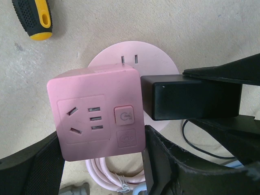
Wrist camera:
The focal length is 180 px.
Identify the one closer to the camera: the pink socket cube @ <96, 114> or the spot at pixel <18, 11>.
the pink socket cube @ <96, 114>
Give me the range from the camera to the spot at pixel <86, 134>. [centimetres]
11.0 centimetres
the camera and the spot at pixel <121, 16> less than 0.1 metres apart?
nope
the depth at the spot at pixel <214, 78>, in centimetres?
12.5 centimetres
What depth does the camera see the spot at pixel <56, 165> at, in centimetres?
10.7 centimetres
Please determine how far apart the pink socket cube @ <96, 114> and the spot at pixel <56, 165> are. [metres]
0.042 metres
